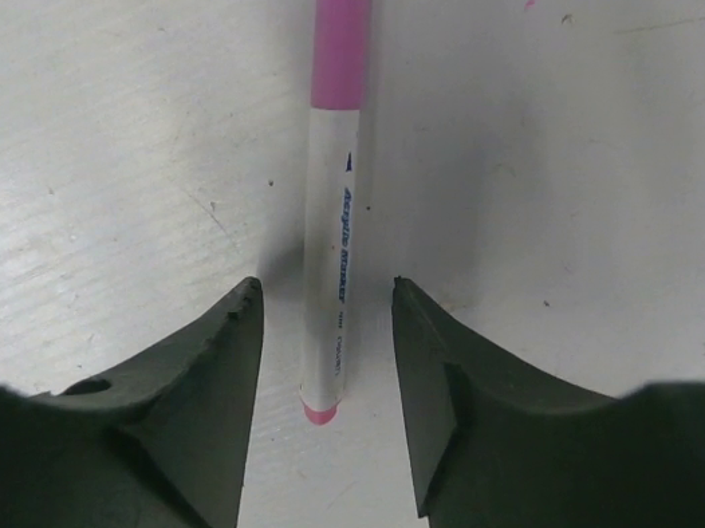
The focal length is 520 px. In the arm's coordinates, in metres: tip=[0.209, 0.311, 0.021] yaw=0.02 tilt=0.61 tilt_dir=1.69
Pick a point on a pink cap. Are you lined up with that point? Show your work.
Pink cap: pixel (341, 35)
Where the gripper would land, going straight down: (328, 288)
Offset right in the picture: about 0.004 m
Offset up in the picture: about 0.068 m
Picture right, in the arm's axes = (cos(yaw), sin(yaw)) = (cos(0.02), sin(0.02)) = (1.000, 0.020)
Picture up, in the arm's axes = (-sin(yaw), cos(yaw)) = (-0.020, 1.000)
Move = offset right * picture right + offset up * picture up = 0.004 * (1.000, 0.020) + 0.068 * (-0.020, 1.000) = (0.003, 0.068) m
Target = tip + move = (0.209, 0.311) + (0.003, 0.068) = (0.212, 0.379) m
Length of the move = sqrt(0.003^2 + 0.068^2) = 0.068 m
Lined up (within 0.02 m)? 0.068 >= 0.02, so no
